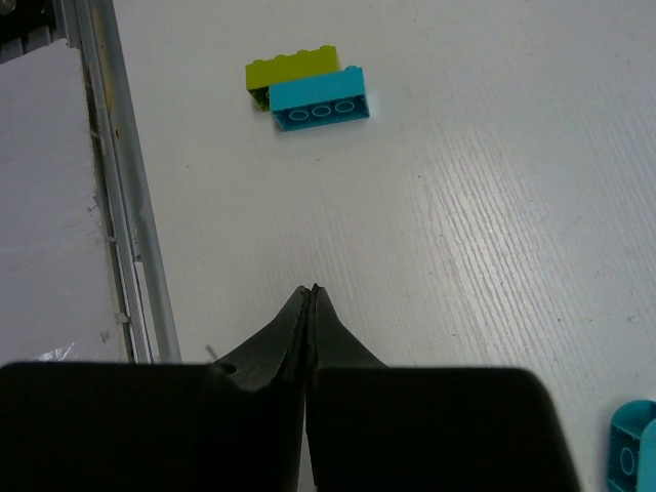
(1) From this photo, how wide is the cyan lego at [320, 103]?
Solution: About 0.035 metres.
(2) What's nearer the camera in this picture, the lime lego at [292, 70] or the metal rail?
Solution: The lime lego.
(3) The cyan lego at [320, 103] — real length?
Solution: About 0.064 metres.
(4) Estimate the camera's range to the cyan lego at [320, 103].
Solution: About 0.266 metres.
